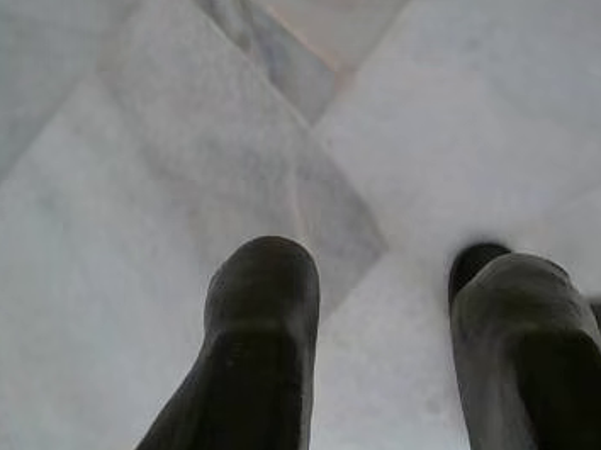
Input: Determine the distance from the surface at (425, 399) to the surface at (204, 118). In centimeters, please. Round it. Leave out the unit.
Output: 32
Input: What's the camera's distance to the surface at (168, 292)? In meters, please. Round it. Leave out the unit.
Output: 0.64
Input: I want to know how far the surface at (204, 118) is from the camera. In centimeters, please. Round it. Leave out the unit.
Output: 63
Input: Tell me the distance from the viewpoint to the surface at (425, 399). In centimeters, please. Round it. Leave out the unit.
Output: 61
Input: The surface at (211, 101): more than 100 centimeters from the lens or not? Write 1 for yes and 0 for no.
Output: 0
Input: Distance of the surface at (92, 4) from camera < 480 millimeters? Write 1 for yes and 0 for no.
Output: 0
